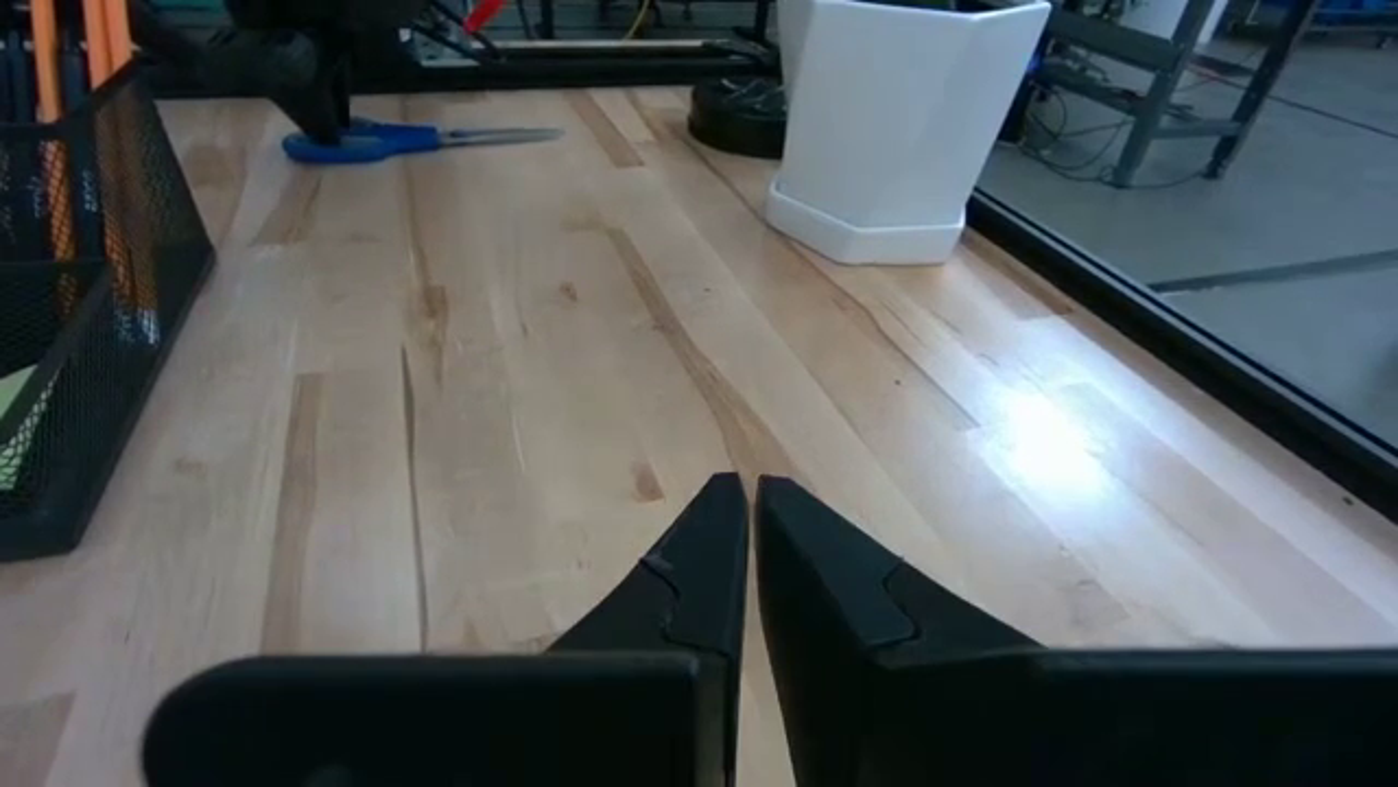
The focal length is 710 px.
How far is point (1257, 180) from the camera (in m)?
2.743
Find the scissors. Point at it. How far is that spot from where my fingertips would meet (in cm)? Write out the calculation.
Where the fingertips would meet: at (764, 510), depth ≈ 10.9 cm
Scissors: at (376, 141), depth ≈ 49.5 cm
Forward = object depth - fingertip depth = 49.5 - 10.9 = 38.6 cm
Right of the fingertips ≈ -23.4 cm
Down from the fingertips ≈ -19.2 cm
Total distance = √(forward² + right² + down²) = √(38.6² + (-23.4)² + (-19.2)²) = 49.1 cm
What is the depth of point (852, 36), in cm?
34.6
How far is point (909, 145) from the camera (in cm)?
37.2
